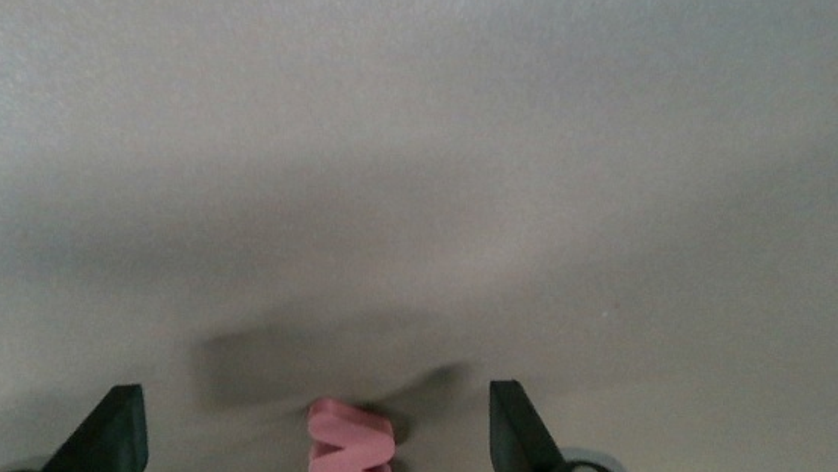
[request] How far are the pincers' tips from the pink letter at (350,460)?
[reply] 21 mm
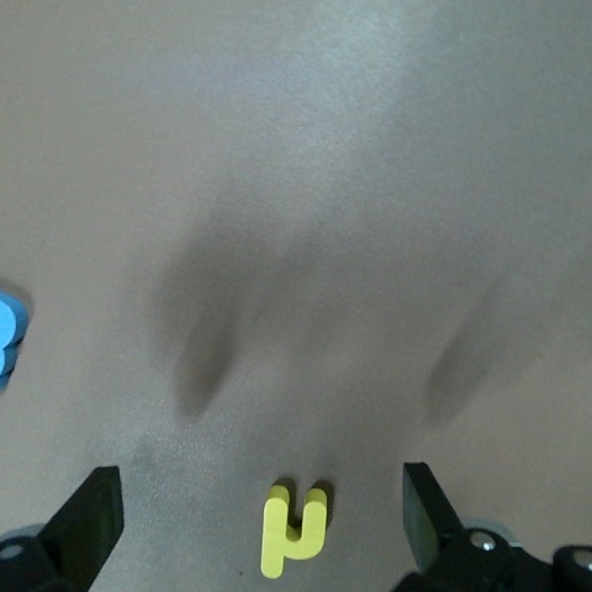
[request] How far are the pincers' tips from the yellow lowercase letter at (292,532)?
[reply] 34 mm
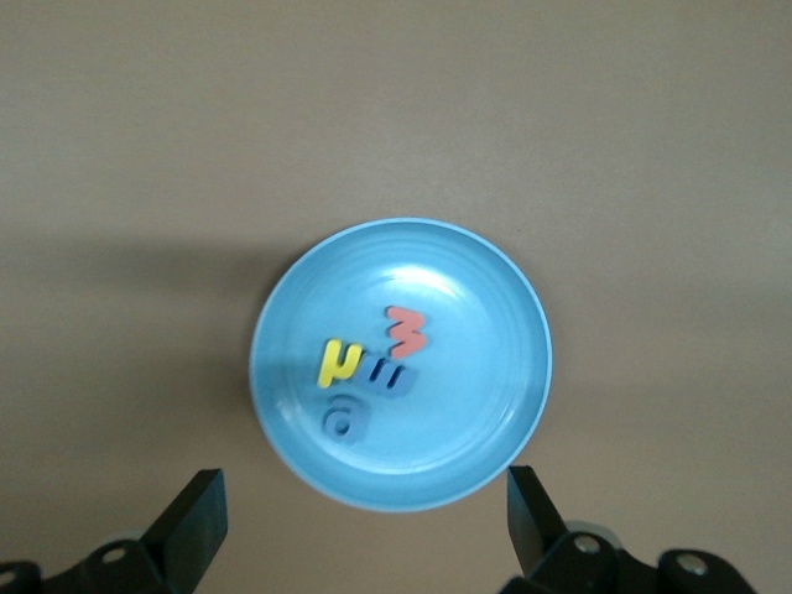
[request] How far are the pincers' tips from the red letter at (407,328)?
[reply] 167 mm
